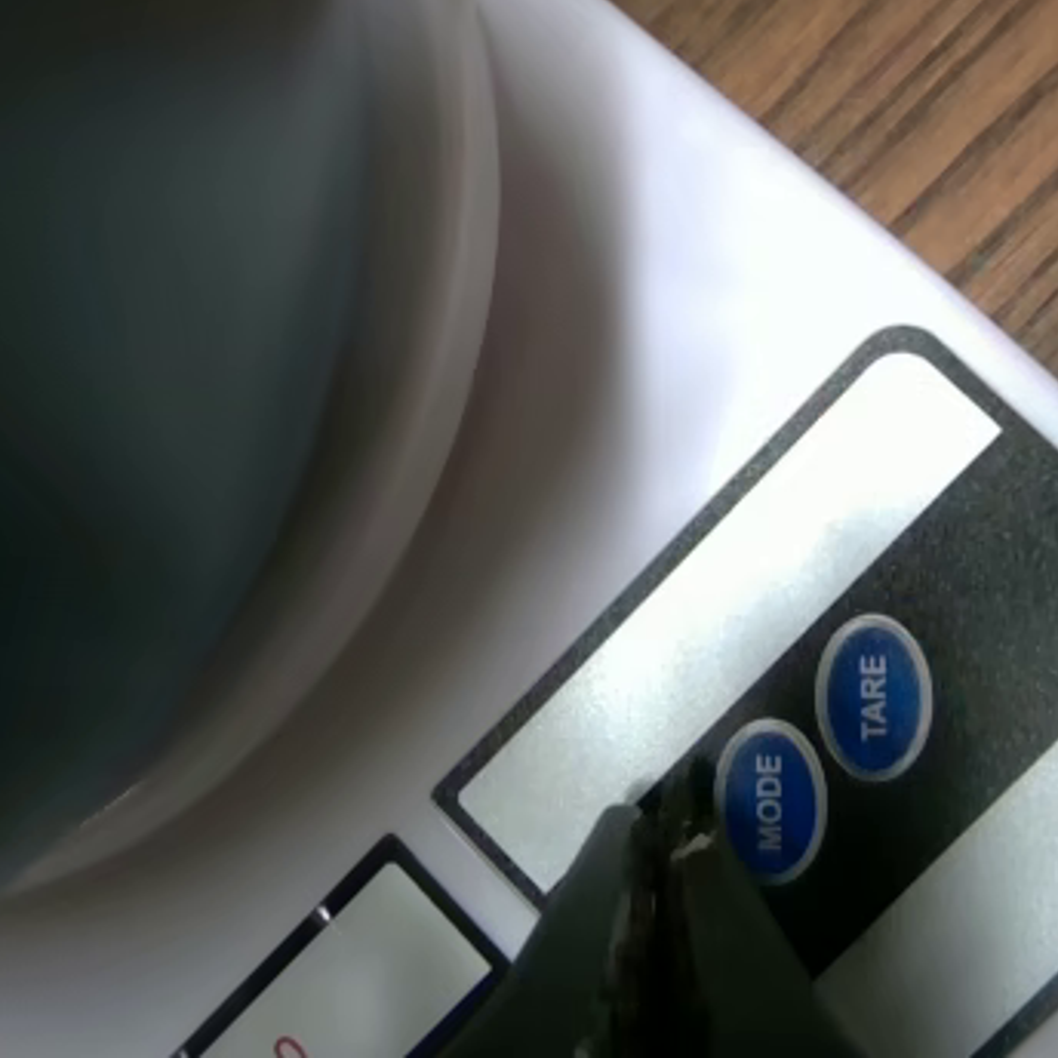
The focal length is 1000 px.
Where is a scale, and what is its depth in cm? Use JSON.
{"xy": [776, 478], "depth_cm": 9.9}
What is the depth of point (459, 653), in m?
0.10
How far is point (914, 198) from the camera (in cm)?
12.0
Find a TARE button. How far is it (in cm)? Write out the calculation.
Location: (871, 687)
Edges: (873, 616), (873, 779)
Size in pixels = 779 - 616 = 163 px
Physical size ~ 1.6 cm
Depth = focal length * physical size / size in pixels = 1000 * 1.6 / 163 = 9.8 cm
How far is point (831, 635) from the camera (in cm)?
9.7
